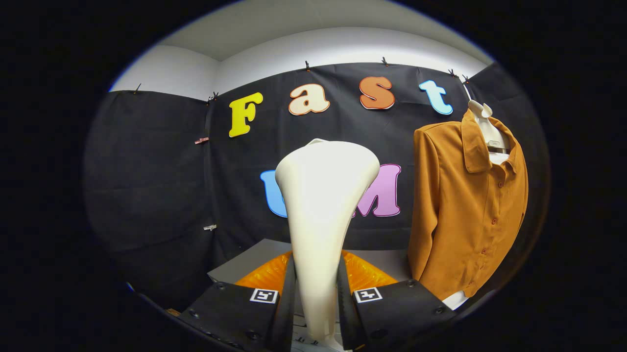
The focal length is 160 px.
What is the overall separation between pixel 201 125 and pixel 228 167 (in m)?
0.480

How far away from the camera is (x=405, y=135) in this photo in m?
0.682

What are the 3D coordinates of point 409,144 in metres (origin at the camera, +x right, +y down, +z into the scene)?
(0.453, -0.216, 0.681)

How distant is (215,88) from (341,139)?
1233 millimetres

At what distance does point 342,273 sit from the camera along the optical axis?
94 millimetres

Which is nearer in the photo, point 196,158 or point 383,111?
point 383,111

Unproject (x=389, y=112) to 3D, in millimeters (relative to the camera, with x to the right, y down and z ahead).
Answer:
(369, -411, 690)

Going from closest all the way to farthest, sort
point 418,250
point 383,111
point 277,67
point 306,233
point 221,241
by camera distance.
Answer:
point 306,233 → point 418,250 → point 383,111 → point 277,67 → point 221,241

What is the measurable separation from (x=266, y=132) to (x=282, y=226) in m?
0.654

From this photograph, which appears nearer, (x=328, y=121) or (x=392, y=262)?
(x=392, y=262)

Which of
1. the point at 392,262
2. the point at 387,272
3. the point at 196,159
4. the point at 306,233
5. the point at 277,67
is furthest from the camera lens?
the point at 196,159

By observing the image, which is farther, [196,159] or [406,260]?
[196,159]

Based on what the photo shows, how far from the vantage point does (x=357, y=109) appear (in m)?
0.732

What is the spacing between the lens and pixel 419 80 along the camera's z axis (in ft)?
1.980

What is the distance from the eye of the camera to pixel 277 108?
826 mm

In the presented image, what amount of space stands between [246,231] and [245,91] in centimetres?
113.6

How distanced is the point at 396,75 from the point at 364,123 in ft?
1.473

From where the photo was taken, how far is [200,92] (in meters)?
0.841

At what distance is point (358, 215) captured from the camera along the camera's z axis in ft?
2.547

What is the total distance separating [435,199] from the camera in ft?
0.803

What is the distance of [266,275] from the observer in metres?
0.090

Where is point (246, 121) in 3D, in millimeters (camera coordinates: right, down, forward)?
(-454, -442, 881)

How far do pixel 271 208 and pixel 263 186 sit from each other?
0.161 m
